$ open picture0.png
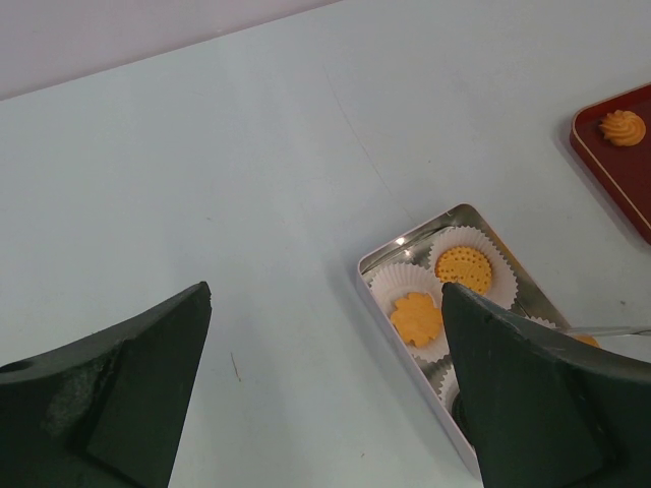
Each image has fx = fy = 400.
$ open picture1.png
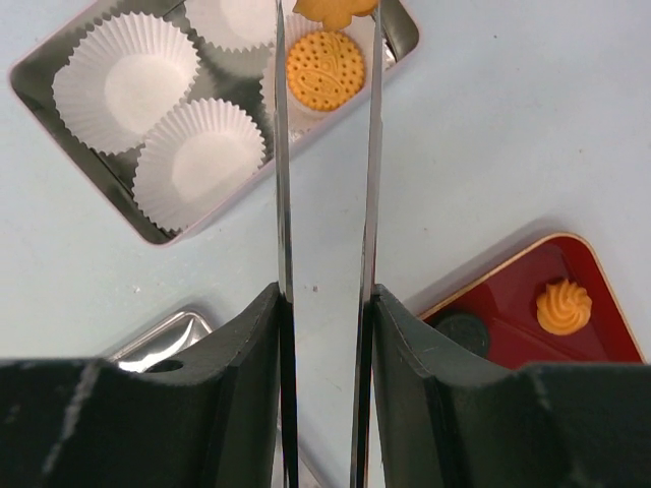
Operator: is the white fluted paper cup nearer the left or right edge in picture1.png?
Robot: Left
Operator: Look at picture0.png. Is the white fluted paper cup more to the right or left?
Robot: Right
